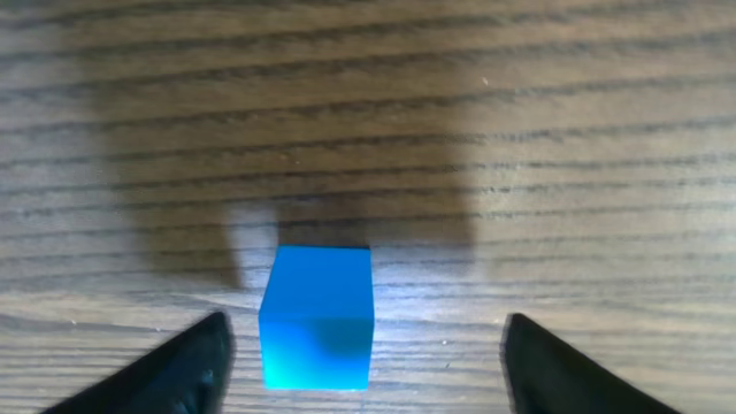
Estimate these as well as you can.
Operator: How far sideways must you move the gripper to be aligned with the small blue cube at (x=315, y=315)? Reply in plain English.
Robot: The left/right displacement of the small blue cube at (x=315, y=315) relative to the tool tip is 12 millimetres to the left.
